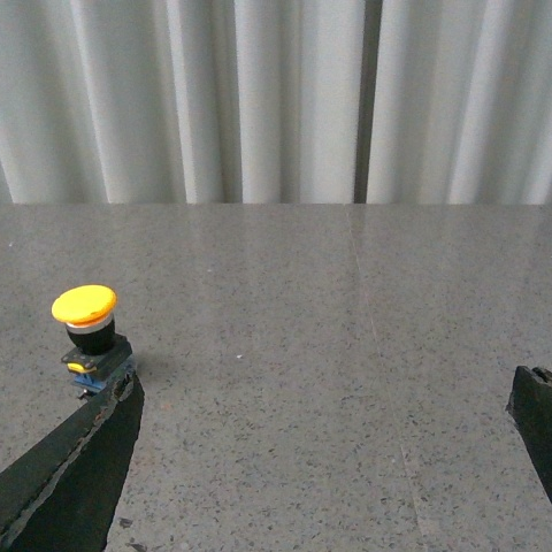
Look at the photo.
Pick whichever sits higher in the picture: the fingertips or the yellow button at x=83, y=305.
the yellow button at x=83, y=305
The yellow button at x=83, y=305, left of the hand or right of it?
left
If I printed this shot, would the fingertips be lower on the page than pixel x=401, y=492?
nope
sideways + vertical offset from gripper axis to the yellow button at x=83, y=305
left 13.0 centimetres / down 8.8 centimetres
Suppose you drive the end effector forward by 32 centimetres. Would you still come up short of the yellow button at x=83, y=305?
nope
